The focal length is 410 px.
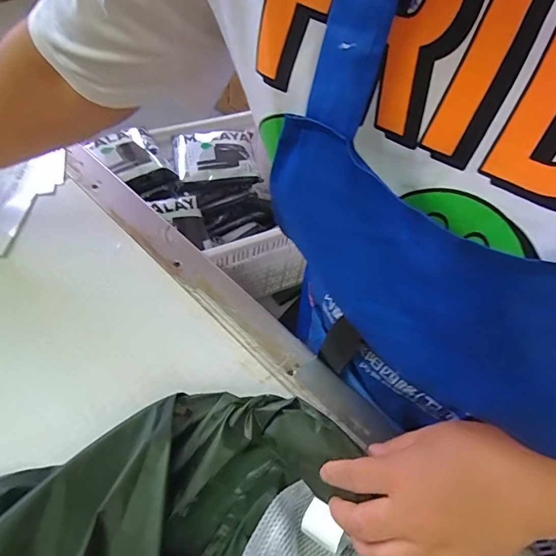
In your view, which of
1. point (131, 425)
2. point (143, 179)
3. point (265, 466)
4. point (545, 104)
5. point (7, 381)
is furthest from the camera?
point (143, 179)

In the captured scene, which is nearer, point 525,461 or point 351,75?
point 351,75

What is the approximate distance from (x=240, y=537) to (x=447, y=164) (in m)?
0.300

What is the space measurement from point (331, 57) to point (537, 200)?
0.100 metres

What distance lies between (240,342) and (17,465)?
217 mm

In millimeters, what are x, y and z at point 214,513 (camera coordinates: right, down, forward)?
(-52, 192, 331)

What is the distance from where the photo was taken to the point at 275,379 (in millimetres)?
409

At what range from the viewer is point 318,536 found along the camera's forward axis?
0.302 m

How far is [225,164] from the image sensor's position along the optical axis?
1.346 metres

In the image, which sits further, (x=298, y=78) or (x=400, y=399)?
(x=400, y=399)

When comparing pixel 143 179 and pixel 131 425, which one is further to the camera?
pixel 143 179

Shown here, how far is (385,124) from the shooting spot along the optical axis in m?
0.177

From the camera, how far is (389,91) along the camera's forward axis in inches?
6.77

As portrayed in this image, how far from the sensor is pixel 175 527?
318 millimetres

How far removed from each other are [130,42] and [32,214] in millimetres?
350

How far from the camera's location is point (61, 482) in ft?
0.940

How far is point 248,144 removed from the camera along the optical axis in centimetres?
146.3

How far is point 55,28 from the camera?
0.939 ft

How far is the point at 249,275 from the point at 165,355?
94.0cm

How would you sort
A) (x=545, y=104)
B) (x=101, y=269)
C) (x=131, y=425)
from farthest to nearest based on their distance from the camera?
(x=101, y=269), (x=131, y=425), (x=545, y=104)

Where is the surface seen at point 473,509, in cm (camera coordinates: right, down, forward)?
(11.1, 13.1, 23.0)

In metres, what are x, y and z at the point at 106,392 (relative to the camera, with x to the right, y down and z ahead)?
(-0.165, 0.110, 0.391)

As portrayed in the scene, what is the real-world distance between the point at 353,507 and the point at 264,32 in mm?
283
